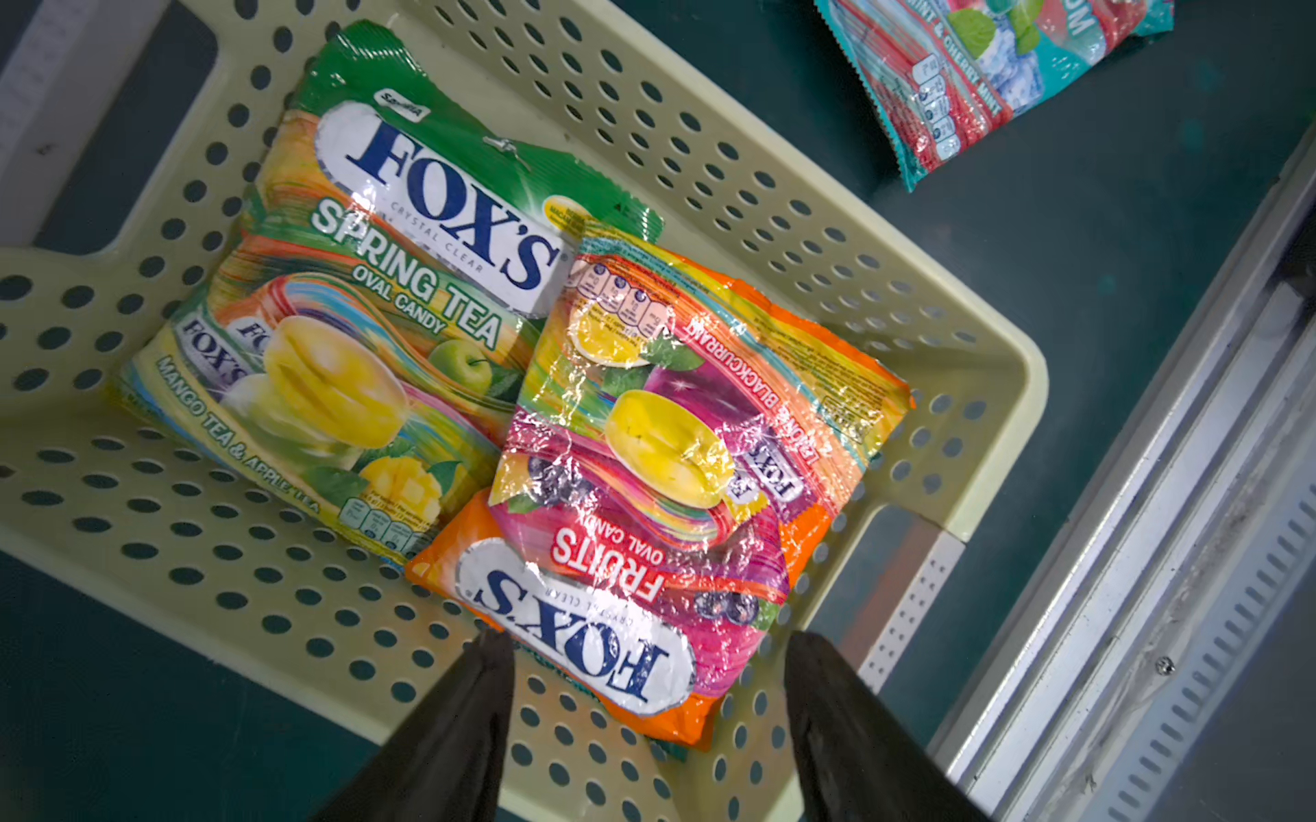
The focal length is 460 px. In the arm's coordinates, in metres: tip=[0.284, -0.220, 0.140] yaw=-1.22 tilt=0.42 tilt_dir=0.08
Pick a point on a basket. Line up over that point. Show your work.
Basket: pixel (120, 512)
Where the gripper would land: (628, 530)
Gap right in the image ≈ -0.163 m
Gap up in the image ≈ 0.013 m
Image right, in the arm's axes = (cos(yaw), sin(yaw)) = (cos(-1.22), sin(-1.22)) = (0.344, -0.939)
Image up, in the arm's axes = (-sin(yaw), cos(yaw)) = (0.939, 0.344)
Move = gap right · image right + gap up · image up = -0.163 · (0.344, -0.939) + 0.013 · (0.939, 0.344) = (-0.044, 0.158) m
Goal = tip + move = (0.284, -0.220) + (-0.044, 0.158) = (0.240, -0.062) m
Length of the move = √((-0.044)² + 0.158²) = 0.164 m
Lined up already (within 0.02 m)? 0.164 ≥ 0.02, so no
